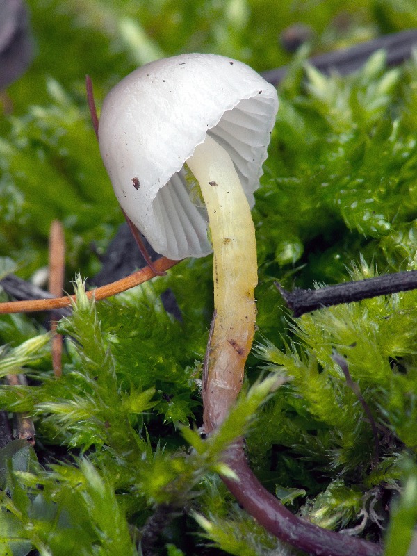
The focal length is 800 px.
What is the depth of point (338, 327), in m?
0.065
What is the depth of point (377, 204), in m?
0.077
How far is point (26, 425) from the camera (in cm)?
7.1
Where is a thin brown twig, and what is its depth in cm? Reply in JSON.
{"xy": [56, 287], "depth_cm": 8.9}
